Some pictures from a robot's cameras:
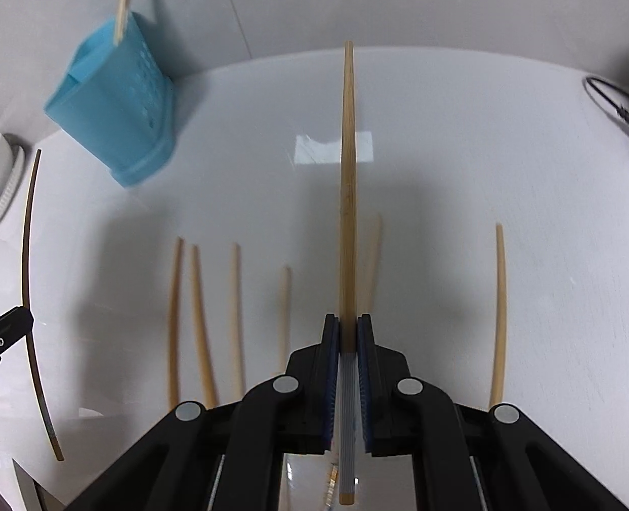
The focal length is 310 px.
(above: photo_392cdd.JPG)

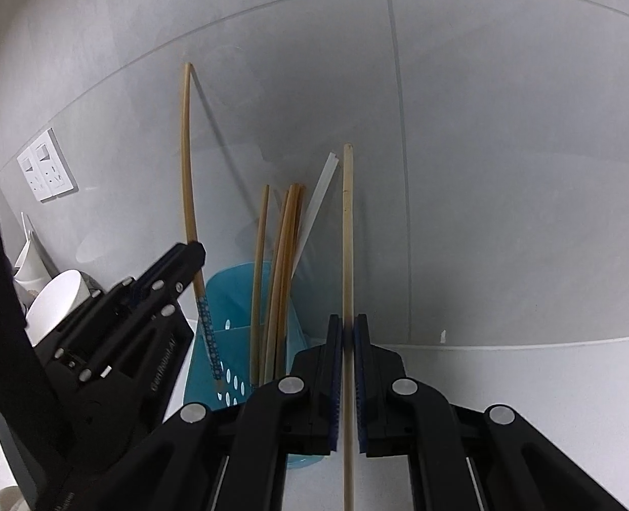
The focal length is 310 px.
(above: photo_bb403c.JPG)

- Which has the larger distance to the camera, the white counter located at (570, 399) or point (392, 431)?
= white counter located at (570, 399)
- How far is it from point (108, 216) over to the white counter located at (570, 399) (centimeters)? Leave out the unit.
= 56.4
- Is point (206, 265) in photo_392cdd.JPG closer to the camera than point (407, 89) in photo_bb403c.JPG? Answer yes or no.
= no
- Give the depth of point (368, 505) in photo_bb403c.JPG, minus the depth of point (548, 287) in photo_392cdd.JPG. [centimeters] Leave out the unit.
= 2.8
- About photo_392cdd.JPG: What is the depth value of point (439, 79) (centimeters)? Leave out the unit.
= 26.7
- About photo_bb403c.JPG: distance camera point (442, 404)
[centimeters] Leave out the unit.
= 6.8
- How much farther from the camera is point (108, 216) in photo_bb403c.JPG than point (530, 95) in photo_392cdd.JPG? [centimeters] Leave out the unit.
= 7.4
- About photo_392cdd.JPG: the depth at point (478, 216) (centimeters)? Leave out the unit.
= 21.4
